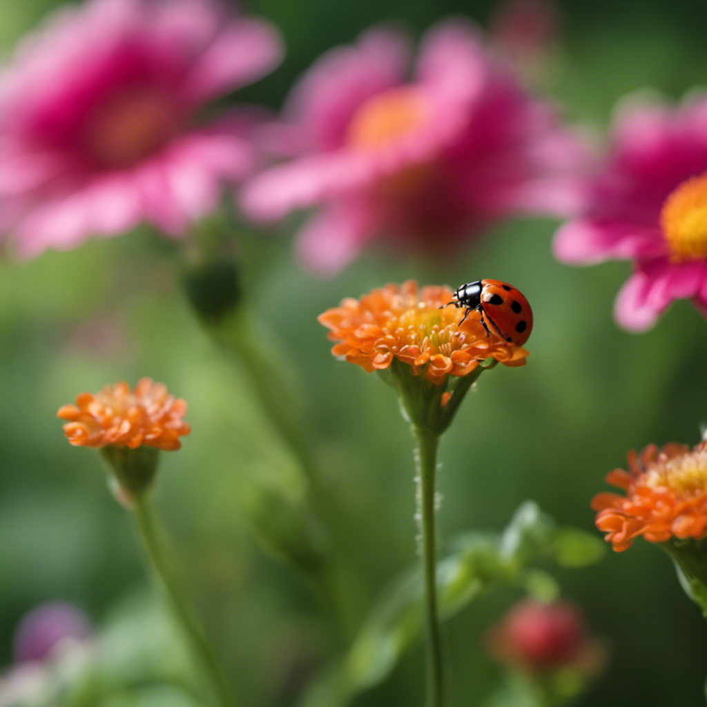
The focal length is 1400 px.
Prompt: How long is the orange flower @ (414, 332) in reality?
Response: 0.7 in

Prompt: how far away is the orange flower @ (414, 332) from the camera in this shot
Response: 4.9 in

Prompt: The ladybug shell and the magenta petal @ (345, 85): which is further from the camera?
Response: the magenta petal

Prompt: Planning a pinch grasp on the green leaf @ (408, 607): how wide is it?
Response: 0.2 in

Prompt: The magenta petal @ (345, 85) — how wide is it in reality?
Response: 0.4 in

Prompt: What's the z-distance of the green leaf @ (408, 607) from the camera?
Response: 5.6 in

